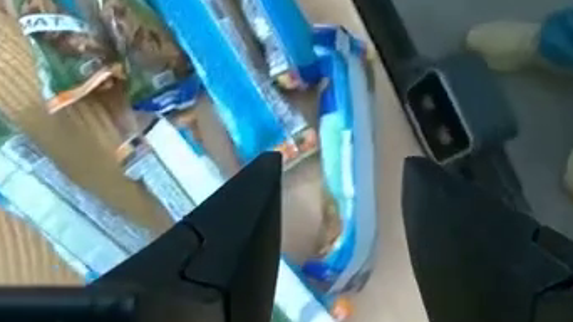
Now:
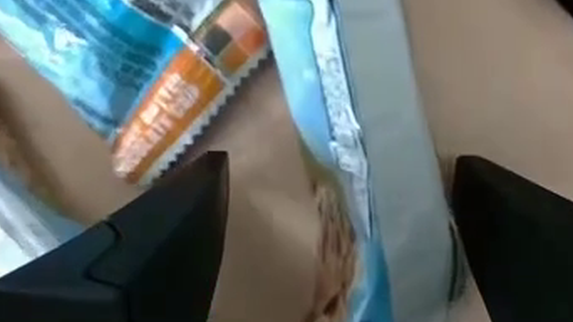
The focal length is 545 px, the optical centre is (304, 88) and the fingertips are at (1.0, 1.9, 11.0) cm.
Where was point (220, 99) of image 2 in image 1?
[294, 162]
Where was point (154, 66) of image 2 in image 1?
[273, 142]
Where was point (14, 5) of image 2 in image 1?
[229, 103]
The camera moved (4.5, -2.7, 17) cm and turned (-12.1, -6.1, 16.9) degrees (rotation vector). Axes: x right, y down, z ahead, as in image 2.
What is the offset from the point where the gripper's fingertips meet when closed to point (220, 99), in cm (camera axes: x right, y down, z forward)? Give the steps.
In image 1: (294, 162)
Lens distortion: small
Corrected for the turn = (294, 162) rotated by (12.1, 6.1, -16.9) degrees = (356, 39)
Disparity in x = 356 - 220 = 136 px
Pixels from centre = 356 - 304 = 52 px
Depth = (focal length * move right - pixels from centre * move ahead) / disparity = (545 * 4.5 - 52 * 17) / 136 = (2452.5 - 884) / 136 = 1568.5 / 136 = 11.5 cm
Right of the camera = (x - centre x) * depth / focal length = (220 - 304) * 11.5 / 545 = -1.8 cm
Down from the camera = (y - centre y) * depth / focal length = (99 - 88) * 11.5 / 545 = 0.2 cm
Offset = (right, down, depth) - fingertips = (-1.8, 0.2, 11.5) - (1.0, 1.9, 11.0) = (-2.8, -1.7, 0.5) cm
Between the fingers? maybe
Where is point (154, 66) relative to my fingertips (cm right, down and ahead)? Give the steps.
In image 1: (273, 142)
Lens distortion: small
Corrected for the turn = (273, 142) rotated by (12.1, 6.1, -16.9) degrees = (331, 26)
Disparity in x = 331 - 154 = 177 px
Pixels from centre = 331 - 304 = 27 px
Depth = (focal length * move right - pixels from centre * move ahead) / disparity = (545 * 4.5 - 27 * 17) / 177 = (2452.5 - 459) / 177 = 1993.5 / 177 = 11.3 cm
Right of the camera = (x - centre x) * depth / focal length = (154 - 304) * 11.3 / 545 = -3.1 cm
Down from the camera = (y - centre y) * depth / focal length = (66 - 88) * 11.3 / 545 = -0.5 cm
Offset = (right, down, depth) - fingertips = (-3.1, -0.5, 11.3) - (1.0, 1.9, 11.0) = (-4.1, -2.4, 0.3) cm
Between the fingers? no
